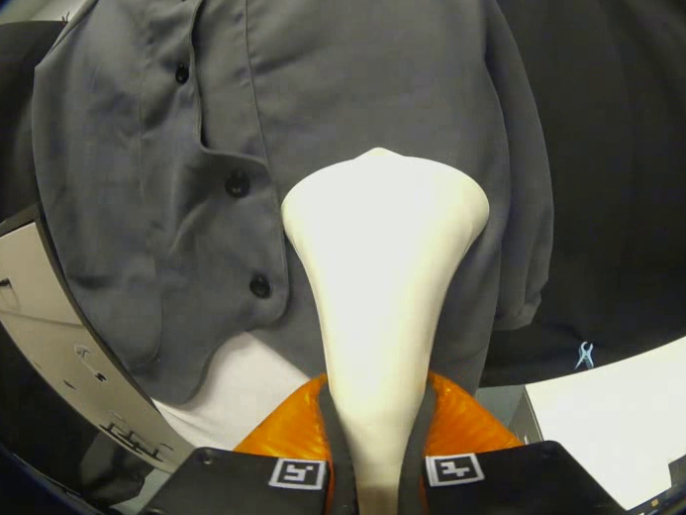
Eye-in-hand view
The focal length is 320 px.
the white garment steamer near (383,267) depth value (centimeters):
12.3
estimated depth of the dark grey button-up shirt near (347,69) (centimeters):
16.7
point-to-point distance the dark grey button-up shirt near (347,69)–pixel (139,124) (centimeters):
17.2
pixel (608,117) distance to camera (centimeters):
62.7
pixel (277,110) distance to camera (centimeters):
18.2
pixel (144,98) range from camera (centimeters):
19.2
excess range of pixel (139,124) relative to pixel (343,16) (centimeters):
4.9
